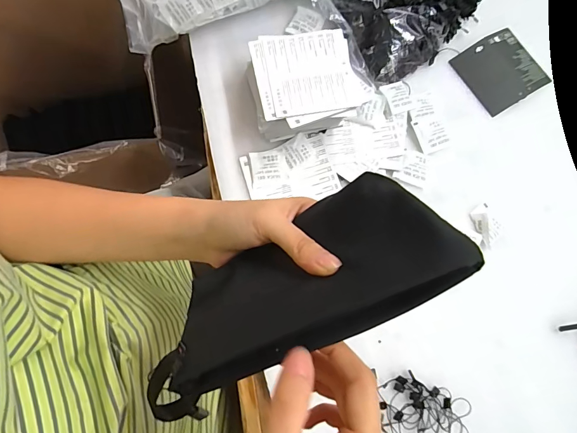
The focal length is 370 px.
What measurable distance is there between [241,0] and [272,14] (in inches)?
1.90

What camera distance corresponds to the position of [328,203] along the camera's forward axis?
0.810 feet

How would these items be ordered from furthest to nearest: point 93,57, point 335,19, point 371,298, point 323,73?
point 93,57
point 335,19
point 323,73
point 371,298

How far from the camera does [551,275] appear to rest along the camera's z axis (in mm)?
398

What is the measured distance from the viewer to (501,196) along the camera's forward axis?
42.0cm

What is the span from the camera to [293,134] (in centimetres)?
42.3

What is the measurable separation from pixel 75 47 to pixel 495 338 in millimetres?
1157

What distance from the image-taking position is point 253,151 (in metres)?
0.421

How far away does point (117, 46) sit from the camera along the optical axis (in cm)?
99.9

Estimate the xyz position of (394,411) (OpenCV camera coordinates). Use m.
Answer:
(0.103, 0.188, 0.353)

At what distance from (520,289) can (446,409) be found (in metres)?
0.152

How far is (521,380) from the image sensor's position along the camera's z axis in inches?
14.86

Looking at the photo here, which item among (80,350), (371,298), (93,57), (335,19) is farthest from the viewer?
(93,57)

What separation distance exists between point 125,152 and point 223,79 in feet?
0.815

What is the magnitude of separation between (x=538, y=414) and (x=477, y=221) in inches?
7.96

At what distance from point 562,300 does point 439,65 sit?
1.010ft

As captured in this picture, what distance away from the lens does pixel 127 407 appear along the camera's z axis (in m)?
0.277

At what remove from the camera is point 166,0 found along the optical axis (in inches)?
16.82

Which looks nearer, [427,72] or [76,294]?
[76,294]

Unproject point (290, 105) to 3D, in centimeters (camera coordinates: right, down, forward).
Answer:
(0.2, -11.6, 38.3)

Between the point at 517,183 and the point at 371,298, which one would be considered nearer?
the point at 371,298

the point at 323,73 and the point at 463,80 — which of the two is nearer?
the point at 323,73

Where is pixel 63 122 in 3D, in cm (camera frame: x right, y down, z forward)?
(-70.8, -29.5, 115.3)
